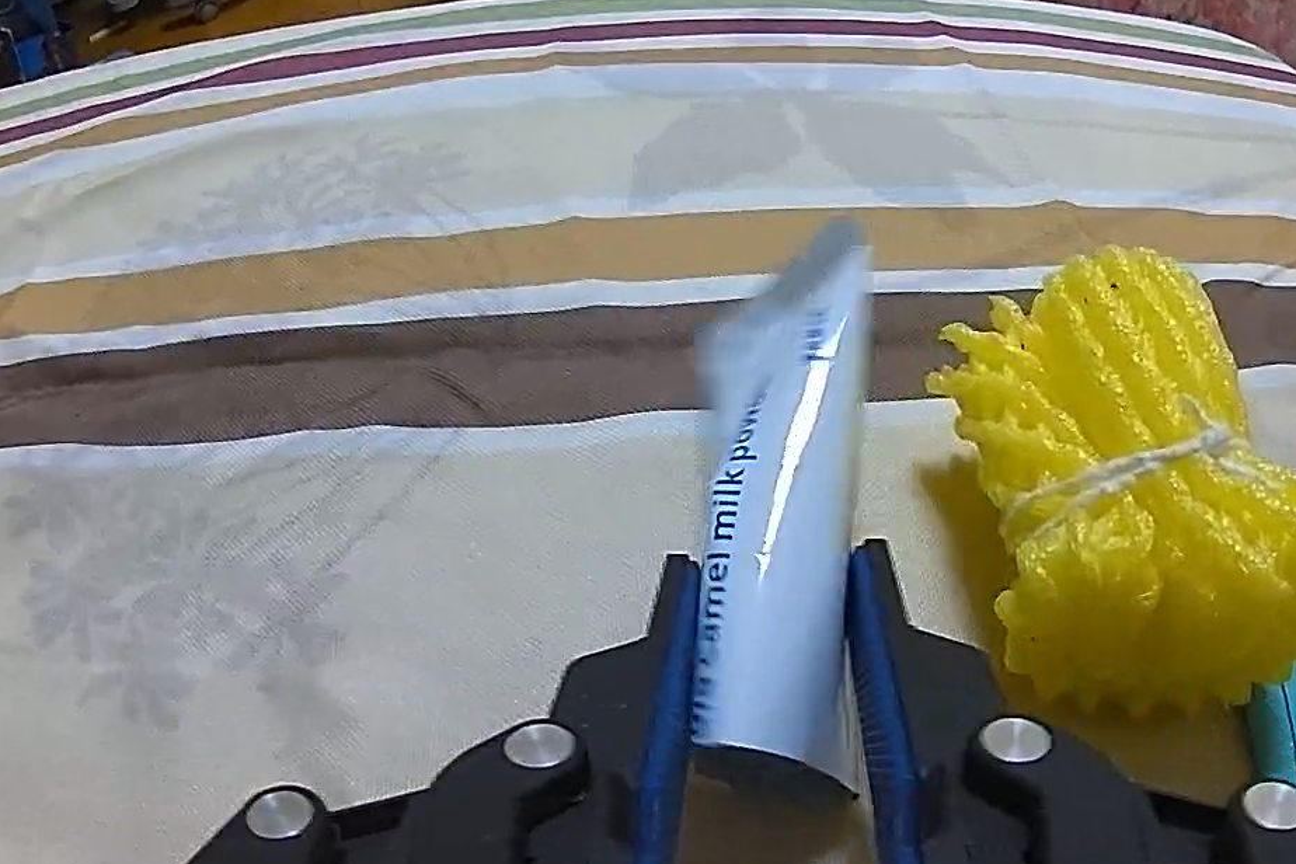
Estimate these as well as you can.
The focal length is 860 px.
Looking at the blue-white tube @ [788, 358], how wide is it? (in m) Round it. approximately 0.02 m
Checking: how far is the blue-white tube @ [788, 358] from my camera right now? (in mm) approximately 136 mm
